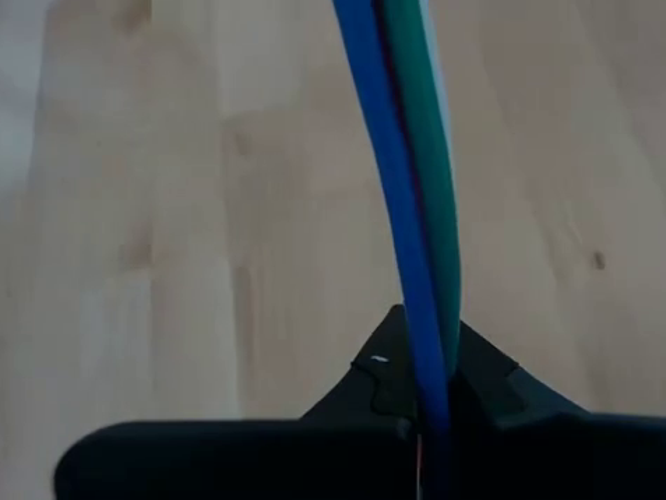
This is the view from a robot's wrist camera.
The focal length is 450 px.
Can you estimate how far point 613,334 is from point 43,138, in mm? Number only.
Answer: 318
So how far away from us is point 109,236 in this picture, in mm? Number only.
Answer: 241
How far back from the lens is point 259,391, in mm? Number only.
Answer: 183
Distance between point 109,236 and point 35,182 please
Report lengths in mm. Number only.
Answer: 75
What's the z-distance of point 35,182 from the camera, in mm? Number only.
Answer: 277
